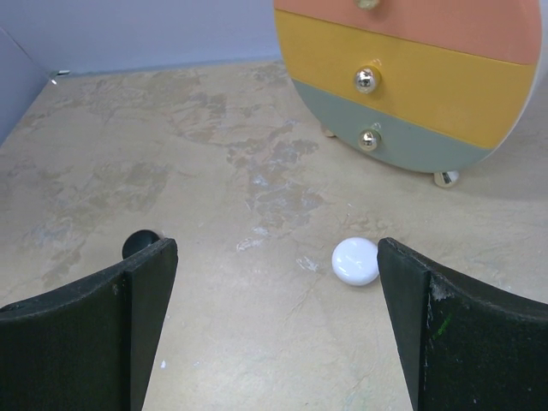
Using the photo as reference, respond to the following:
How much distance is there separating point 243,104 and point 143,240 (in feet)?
0.82

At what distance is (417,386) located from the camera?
0.11 m

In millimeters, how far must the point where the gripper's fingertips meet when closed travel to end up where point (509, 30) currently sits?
190

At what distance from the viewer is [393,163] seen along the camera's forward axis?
0.37 m

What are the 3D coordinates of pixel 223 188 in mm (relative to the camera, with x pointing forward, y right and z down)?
(441, -73, -28)

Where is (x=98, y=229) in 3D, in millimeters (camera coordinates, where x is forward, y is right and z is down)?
(458, -249, 27)

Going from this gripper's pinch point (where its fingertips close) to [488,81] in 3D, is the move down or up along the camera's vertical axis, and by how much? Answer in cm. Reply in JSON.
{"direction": "up", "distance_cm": 10.4}

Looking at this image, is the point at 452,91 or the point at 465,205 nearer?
the point at 452,91

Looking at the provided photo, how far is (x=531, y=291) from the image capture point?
0.30 meters

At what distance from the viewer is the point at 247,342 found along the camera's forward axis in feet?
1.10

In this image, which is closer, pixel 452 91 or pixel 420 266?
pixel 420 266

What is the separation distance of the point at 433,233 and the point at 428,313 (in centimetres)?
27.1

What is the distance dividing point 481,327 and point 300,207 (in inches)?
12.90

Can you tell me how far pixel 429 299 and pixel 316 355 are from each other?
0.24 m

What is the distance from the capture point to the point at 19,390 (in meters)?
0.06

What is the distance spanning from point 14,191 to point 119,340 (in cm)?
59.4

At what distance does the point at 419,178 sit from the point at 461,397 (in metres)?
0.33

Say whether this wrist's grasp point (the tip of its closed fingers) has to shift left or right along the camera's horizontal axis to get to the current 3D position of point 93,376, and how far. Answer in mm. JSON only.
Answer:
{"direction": "left", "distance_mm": 45}

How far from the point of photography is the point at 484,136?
0.26m

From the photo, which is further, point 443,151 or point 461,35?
point 443,151

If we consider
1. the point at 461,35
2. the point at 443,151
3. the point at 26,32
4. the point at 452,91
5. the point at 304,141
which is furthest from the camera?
the point at 26,32

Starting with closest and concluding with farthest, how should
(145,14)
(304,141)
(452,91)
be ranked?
(452,91)
(304,141)
(145,14)

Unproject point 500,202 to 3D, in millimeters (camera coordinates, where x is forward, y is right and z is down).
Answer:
(344, 228, -8)

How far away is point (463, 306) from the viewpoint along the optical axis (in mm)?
80

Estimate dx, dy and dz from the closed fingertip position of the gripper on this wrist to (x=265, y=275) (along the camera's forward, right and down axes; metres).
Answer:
(0.217, -0.014, 0.055)

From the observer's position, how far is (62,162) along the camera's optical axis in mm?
550

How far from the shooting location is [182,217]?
43.4 cm
